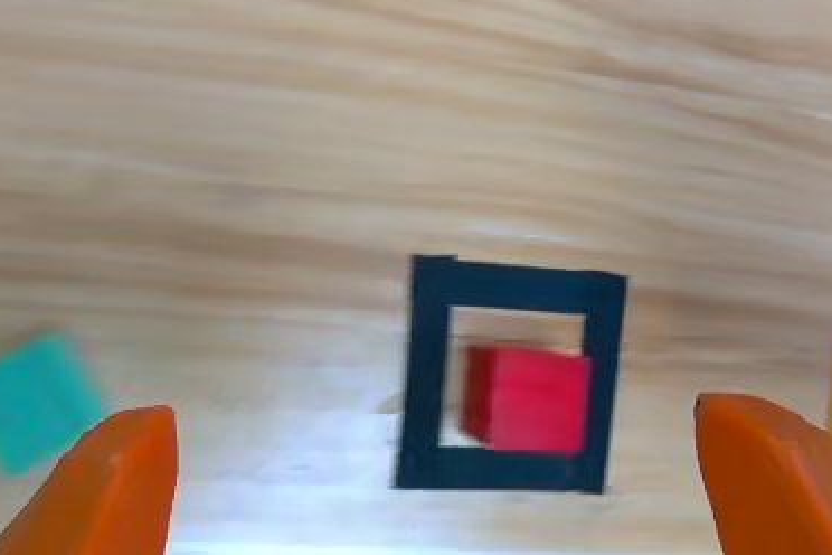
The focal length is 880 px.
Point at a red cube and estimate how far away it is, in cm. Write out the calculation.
Location: (524, 406)
Endpoints: (520, 451), (529, 351)
Apparent span = √((529 − 520)² + (451 − 351)²) = 100 px
Actual span ≈ 4.1 cm
Depth = focal length × actual span / apparent span = 880 × 4.1 / 100 = 36.1 cm
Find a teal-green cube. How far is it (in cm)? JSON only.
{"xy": [25, 406], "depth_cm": 31.7}
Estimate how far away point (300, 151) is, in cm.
36.8
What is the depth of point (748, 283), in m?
0.415
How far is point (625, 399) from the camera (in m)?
0.408
